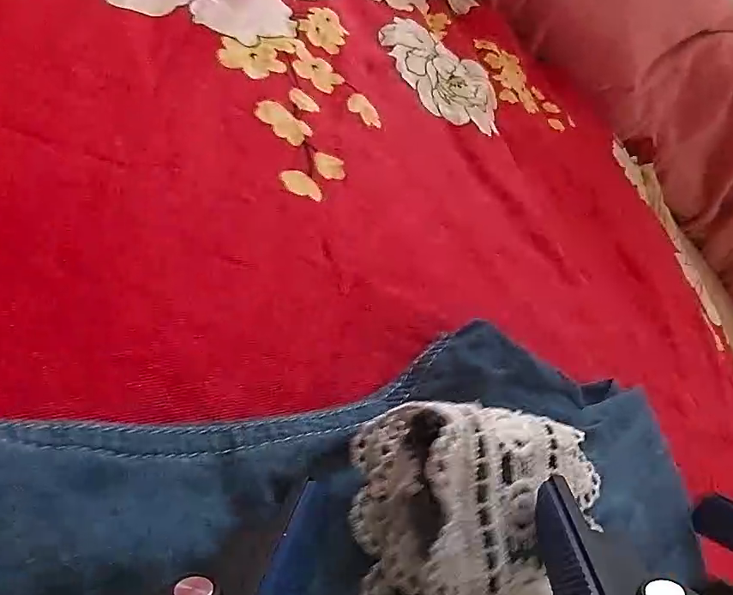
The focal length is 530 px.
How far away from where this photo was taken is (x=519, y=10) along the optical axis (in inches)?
18.33

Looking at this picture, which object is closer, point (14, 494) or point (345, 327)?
point (14, 494)

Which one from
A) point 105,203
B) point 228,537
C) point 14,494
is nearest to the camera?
point 14,494

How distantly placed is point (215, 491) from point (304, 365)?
0.170ft

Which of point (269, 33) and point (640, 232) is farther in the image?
point (640, 232)

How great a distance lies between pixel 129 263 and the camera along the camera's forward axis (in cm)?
12.6

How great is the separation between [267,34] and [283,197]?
0.104 metres

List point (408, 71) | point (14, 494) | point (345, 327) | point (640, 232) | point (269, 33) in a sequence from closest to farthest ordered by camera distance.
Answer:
1. point (14, 494)
2. point (345, 327)
3. point (269, 33)
4. point (408, 71)
5. point (640, 232)

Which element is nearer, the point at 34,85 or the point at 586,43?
the point at 34,85

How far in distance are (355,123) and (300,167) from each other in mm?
53

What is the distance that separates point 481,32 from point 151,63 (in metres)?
0.361

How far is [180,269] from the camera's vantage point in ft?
0.439

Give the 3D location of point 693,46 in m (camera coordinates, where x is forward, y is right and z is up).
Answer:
(0.524, 0.398, 0.337)

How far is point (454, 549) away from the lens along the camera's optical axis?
92 mm

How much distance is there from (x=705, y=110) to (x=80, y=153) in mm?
681

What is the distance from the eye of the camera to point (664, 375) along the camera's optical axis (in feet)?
0.995

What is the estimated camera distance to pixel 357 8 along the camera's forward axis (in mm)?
299

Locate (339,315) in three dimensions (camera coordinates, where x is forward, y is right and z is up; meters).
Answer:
(0.159, -0.008, -0.005)

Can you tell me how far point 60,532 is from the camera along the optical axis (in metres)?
0.070

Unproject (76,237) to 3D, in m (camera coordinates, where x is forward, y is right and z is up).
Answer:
(0.120, -0.074, 0.017)

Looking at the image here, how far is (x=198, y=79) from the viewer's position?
0.587ft

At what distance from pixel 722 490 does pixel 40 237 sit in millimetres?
384

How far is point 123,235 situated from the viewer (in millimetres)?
129
